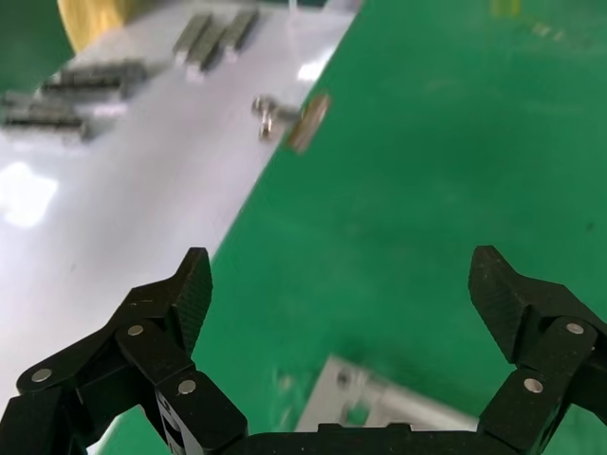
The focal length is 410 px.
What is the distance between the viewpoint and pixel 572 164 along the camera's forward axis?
0.31 metres

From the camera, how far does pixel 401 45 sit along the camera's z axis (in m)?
0.41

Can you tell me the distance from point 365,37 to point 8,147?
0.49 metres

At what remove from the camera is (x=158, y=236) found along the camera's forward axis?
44.4cm

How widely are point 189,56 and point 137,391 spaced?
0.58 meters

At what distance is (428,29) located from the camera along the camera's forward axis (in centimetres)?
42.4

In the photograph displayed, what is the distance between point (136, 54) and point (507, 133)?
21.63 inches

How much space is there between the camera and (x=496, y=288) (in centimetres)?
13.3

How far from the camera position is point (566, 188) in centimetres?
30.0

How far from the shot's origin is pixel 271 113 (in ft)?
1.28

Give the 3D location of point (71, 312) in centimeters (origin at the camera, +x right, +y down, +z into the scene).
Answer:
(-23.1, 8.5, 41.1)

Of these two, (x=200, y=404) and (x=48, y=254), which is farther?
(x=48, y=254)

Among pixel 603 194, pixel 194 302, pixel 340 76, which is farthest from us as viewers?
pixel 340 76

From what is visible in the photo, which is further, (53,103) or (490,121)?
(53,103)

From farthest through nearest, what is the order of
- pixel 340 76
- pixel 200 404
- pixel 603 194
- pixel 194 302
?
1. pixel 340 76
2. pixel 603 194
3. pixel 194 302
4. pixel 200 404

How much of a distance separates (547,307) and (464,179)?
0.22 meters

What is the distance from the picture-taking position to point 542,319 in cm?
11.1

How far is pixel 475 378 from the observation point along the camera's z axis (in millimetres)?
237

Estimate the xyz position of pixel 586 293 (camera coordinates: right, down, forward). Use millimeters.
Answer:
(179, 42, 256)

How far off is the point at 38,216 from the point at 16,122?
0.535 ft

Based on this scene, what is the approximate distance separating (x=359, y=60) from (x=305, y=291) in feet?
0.83

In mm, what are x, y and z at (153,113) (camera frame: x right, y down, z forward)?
(-200, -152, 551)

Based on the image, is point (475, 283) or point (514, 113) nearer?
point (475, 283)
